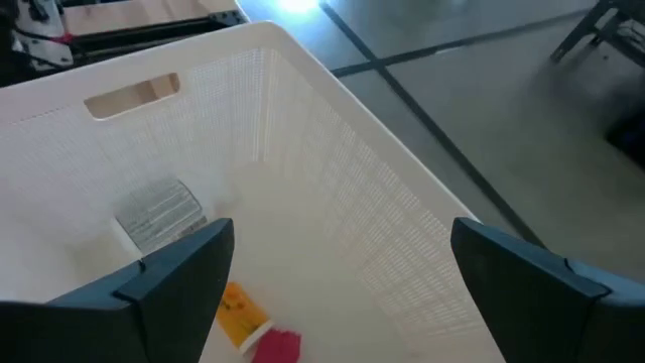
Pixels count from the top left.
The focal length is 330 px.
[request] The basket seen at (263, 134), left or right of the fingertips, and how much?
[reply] The off-center distance of the basket from the gripper centerline is 88 millimeters to the left.
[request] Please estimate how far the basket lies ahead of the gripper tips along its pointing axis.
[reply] In the pointing direction, the distance still to close between the jaws and the basket is 333 millimeters.
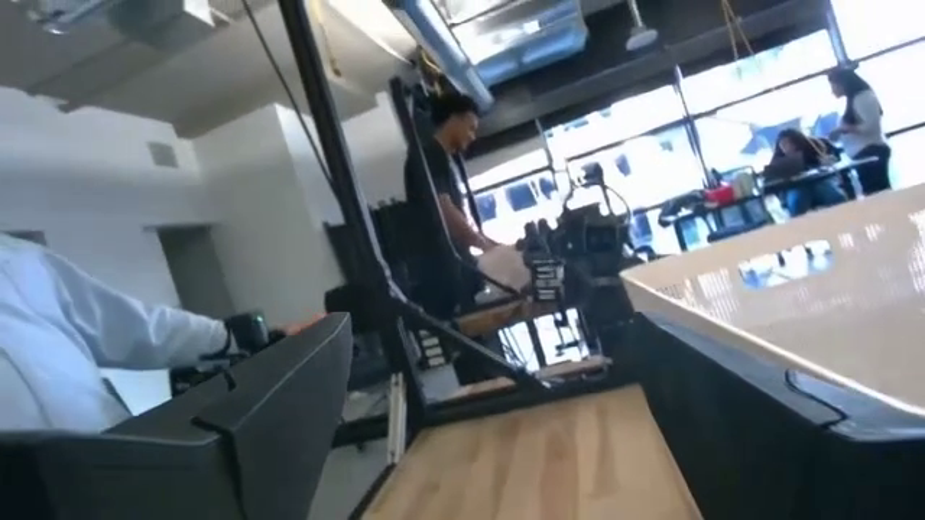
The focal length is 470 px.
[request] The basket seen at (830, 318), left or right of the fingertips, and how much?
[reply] The off-center distance of the basket from the gripper centerline is 322 millimeters to the right.
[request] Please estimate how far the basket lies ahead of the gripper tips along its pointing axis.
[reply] In the pointing direction, the distance still to close between the jaws and the basket is 280 millimeters.
